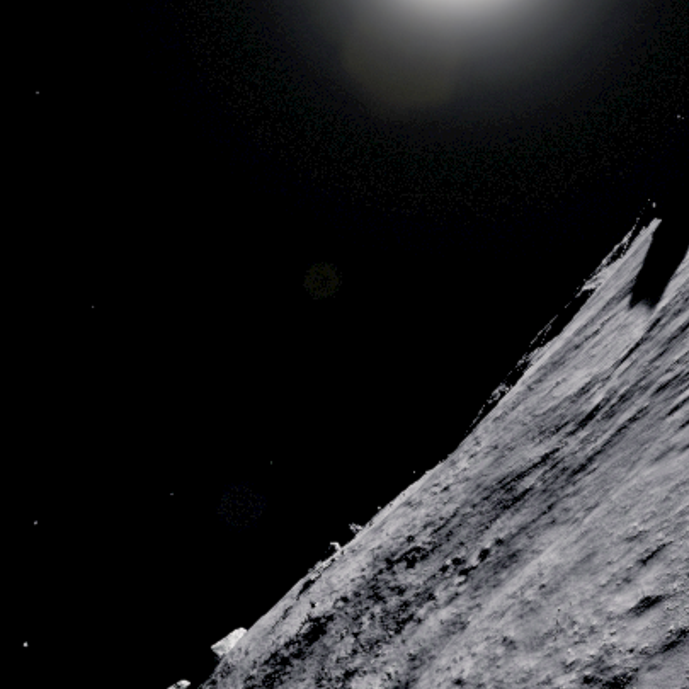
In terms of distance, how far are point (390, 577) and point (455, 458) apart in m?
16.1

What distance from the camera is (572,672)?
24.9 feet

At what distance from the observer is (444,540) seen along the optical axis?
25.1 m

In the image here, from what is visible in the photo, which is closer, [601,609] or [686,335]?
[601,609]

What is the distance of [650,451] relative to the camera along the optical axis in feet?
38.1

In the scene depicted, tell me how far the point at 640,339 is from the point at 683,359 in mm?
8442

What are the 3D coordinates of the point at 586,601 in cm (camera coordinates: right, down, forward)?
(383, 417, 894)

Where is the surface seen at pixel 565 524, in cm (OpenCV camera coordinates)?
(510, 429, 1311)

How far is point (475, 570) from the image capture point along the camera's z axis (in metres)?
17.8

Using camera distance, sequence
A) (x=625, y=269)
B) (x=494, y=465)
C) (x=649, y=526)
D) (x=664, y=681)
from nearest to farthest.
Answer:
(x=664, y=681)
(x=649, y=526)
(x=494, y=465)
(x=625, y=269)

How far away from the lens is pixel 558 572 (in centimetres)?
1092

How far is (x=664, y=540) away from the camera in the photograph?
8277 mm

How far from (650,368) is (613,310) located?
20.3 meters

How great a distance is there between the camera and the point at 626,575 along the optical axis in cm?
842

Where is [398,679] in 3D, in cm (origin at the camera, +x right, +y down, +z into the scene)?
(163, 1037, 1636)

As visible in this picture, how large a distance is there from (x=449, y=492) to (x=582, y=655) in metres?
25.0

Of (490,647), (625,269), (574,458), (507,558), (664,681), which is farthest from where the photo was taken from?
(625,269)

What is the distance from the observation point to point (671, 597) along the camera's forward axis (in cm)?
700

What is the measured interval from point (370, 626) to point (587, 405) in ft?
43.9

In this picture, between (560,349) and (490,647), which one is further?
(560,349)

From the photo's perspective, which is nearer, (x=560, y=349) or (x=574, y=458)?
(x=574, y=458)

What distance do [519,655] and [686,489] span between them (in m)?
3.92

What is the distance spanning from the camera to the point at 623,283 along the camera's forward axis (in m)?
41.5
